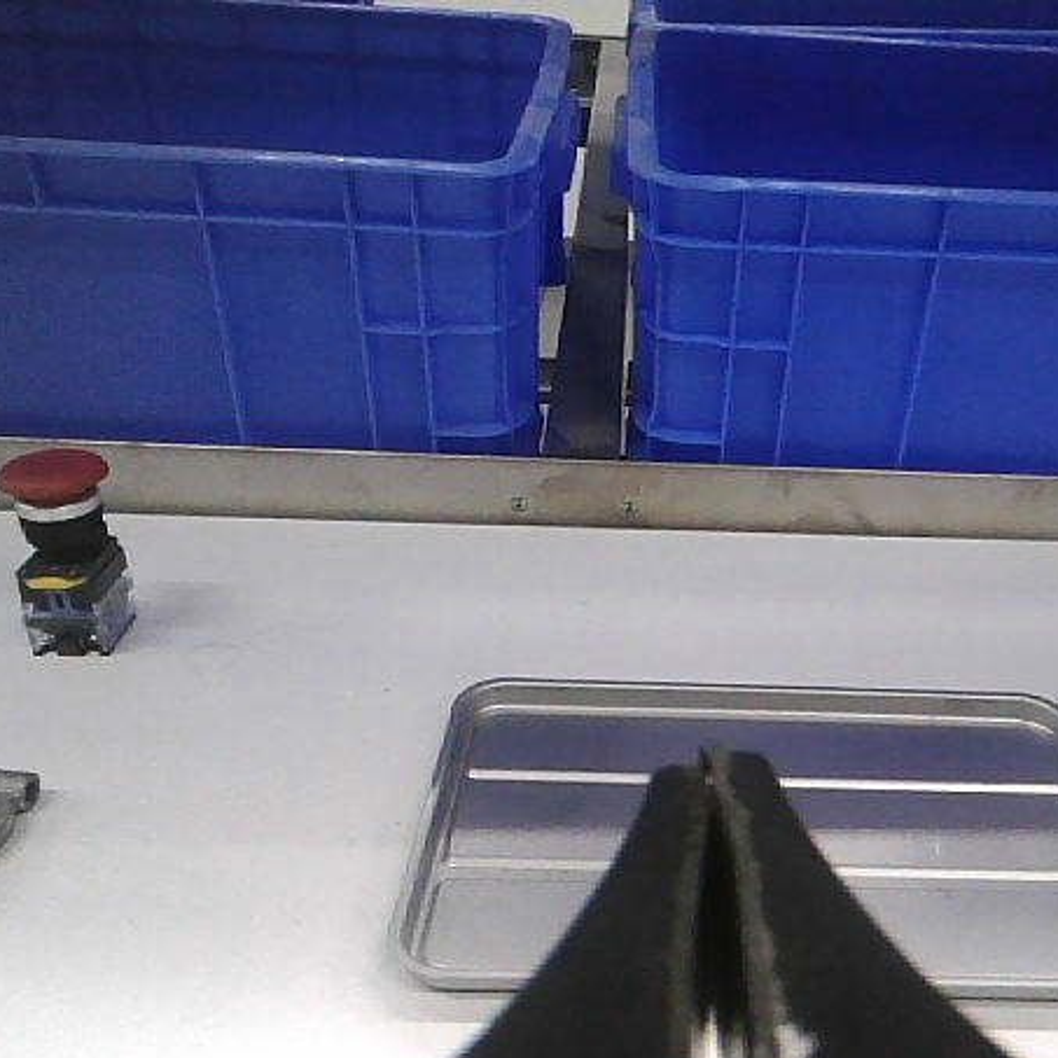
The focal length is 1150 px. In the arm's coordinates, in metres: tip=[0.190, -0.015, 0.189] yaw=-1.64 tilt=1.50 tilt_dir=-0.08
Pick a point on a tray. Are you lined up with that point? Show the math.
Tray: at (965, 811)
Spot straight below the gripper: below the image
Error right in the image ≈ 0.096 m
Error up in the image ≈ 0.235 m
Image right, in the arm's axes = (cos(yaw), sin(yaw)) = (cos(-1.64), sin(-1.64)) = (-0.069, -0.998)
Image up, in the arm's axes = (-sin(yaw), cos(yaw)) = (0.998, -0.069)
Move = error right × image right + error up × image up = 0.096 × (-0.069, -0.998) + 0.235 × (0.998, -0.069) = (0.228, -0.112) m
New position = tip + move = (0.190, -0.015) + (0.228, -0.112) = (0.418, -0.127) m
Length of the move = √(0.228² + (-0.112)²) = 0.254 m
Lined up (within 0.02 m)? 0.254 ≥ 0.02, so no
